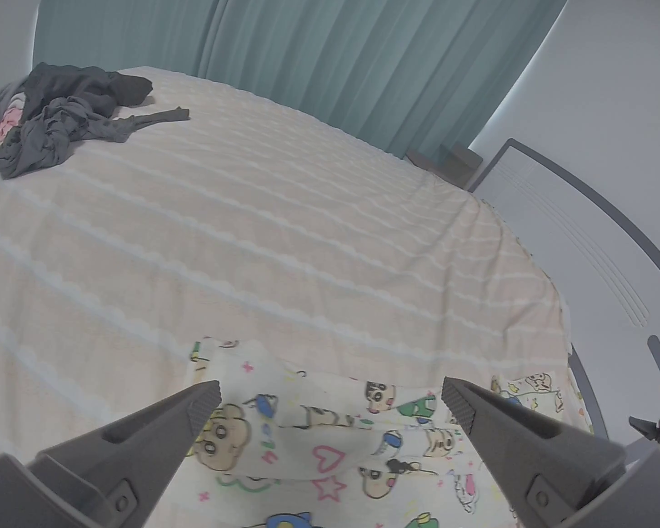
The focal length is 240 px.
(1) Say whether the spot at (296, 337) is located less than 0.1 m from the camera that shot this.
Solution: No
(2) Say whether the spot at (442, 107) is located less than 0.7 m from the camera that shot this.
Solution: No
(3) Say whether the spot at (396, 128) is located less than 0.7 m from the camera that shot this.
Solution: No
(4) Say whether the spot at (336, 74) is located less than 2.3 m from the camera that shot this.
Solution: Yes
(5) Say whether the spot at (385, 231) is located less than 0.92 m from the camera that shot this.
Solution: Yes
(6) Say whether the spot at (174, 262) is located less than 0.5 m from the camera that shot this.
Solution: Yes
